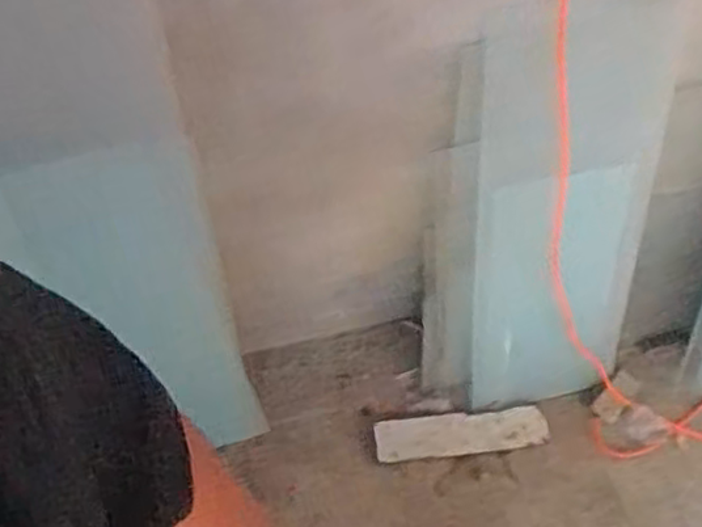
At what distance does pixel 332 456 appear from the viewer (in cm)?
165.2

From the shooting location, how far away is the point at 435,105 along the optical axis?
1208 mm

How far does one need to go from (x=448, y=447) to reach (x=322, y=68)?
0.83 metres

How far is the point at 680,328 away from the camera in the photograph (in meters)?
1.72

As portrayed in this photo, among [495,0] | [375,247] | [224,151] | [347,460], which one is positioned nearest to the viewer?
[495,0]

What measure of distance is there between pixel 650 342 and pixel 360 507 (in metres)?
0.71

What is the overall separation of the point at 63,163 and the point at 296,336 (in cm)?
77.0

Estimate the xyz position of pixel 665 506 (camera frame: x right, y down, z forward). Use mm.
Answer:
(597, 461, 1559)

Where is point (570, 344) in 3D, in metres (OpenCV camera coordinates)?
(0.416, 0.153, 1.567)

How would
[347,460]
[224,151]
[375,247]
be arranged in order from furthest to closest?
[347,460] → [375,247] → [224,151]

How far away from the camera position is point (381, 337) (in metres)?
1.76

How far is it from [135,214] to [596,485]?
3.364ft

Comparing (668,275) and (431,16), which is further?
(668,275)

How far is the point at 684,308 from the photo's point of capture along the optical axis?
1.70 metres

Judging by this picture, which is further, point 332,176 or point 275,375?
point 275,375

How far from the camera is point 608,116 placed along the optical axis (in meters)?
1.25

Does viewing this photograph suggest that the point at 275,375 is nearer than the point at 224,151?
No

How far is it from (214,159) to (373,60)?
0.27 m

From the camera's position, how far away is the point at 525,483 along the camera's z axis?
1603 millimetres

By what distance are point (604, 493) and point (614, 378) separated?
26.5 centimetres

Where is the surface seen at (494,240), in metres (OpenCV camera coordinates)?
(0.243, -0.039, 1.408)

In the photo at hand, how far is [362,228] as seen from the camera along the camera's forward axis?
141.9 cm

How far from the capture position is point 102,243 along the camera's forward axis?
44.29 inches
